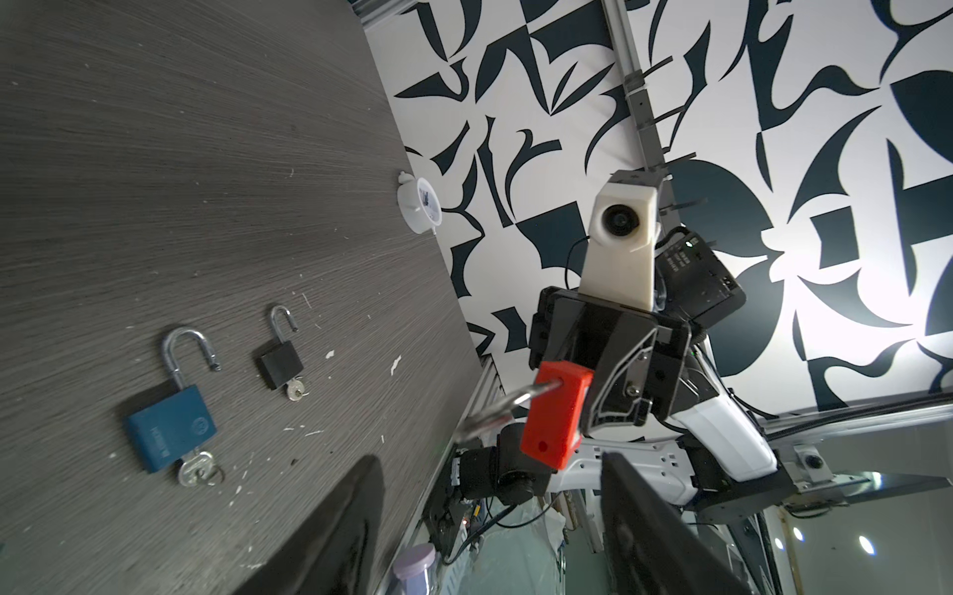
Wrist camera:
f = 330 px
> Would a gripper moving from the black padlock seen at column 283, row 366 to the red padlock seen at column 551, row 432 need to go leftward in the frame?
no
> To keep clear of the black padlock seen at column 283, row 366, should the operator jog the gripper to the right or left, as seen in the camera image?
right
